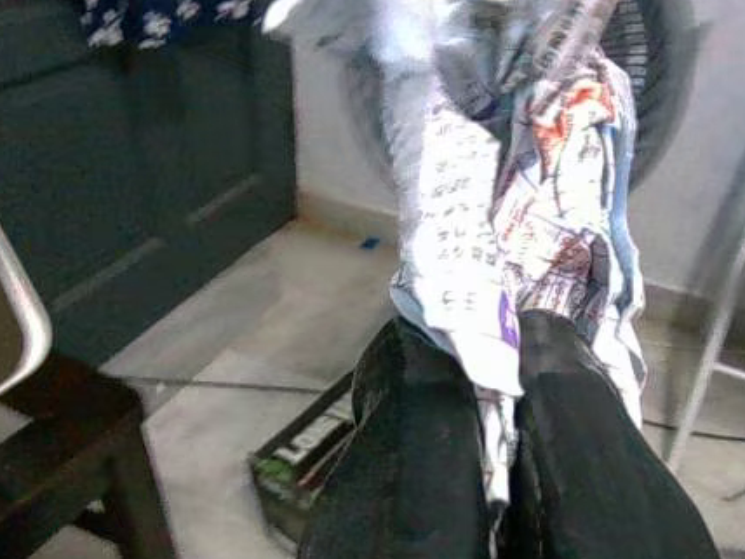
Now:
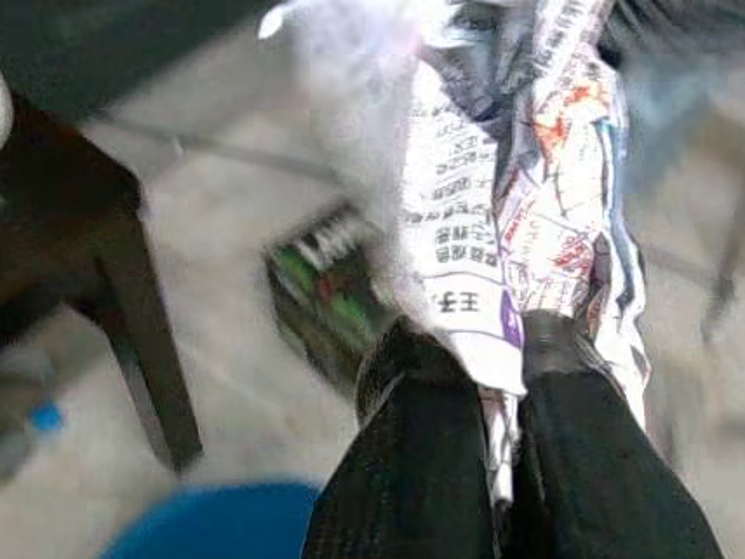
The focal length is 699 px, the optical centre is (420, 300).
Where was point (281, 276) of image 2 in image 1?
[265, 481]
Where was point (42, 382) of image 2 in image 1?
out of view
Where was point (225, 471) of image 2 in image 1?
out of view
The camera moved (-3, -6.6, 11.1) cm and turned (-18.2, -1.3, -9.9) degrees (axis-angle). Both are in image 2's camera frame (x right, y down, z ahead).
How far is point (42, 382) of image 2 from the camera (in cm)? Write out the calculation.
In image 1: out of view, so can't triangulate
Depth ≈ 80.0 cm
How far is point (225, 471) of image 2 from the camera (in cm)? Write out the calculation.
In image 1: out of view, so can't triangulate
Depth ≈ 77.8 cm
